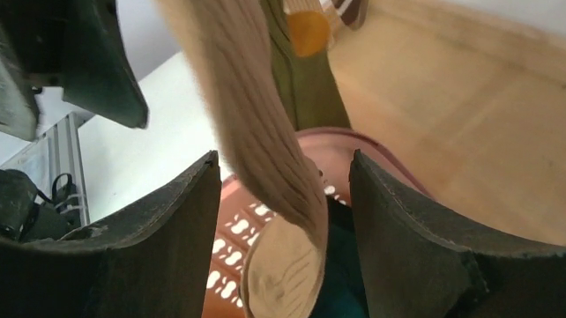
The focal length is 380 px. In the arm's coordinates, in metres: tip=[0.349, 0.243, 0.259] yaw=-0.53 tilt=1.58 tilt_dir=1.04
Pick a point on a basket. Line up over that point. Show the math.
Basket: pixel (329, 144)
Spot straight below the gripper: (409, 302)
Offset right in the image ≈ -0.008 m
Offset up in the image ≈ 0.063 m
Image right, in the arm's axes = (cos(yaw), sin(yaw)) = (cos(-0.53), sin(-0.53)) = (0.863, -0.506)
Image up, in the arm's axes = (-sin(yaw), cos(yaw)) = (0.506, 0.863)
Move = offset right × image right + offset up × image up = -0.008 × (0.863, -0.506) + 0.063 × (0.506, 0.863) = (0.025, 0.058) m
New position = tip + move = (0.349, 0.243) + (0.025, 0.058) = (0.374, 0.301) m
Distance to move = √(0.025² + 0.058²) = 0.063 m
Lined up before the move (within 0.02 m)? 0.063 ≥ 0.02, so no
